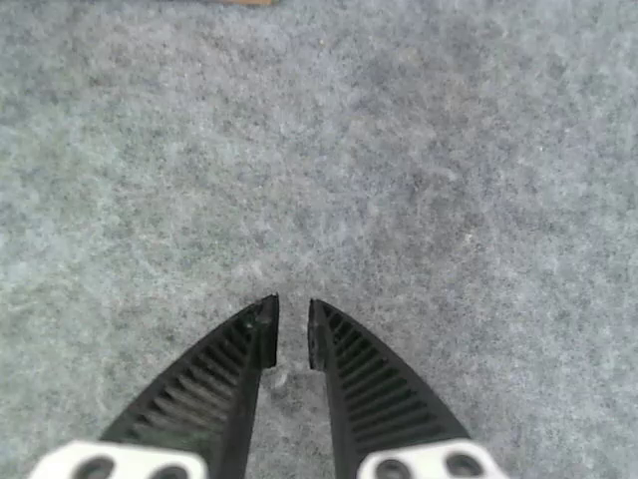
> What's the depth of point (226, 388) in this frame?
9.4 centimetres.
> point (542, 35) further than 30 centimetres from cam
No.
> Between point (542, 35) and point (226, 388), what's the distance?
15.7 centimetres.
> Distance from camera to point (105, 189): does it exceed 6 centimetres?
Yes.
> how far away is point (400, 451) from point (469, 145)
10.8 centimetres.
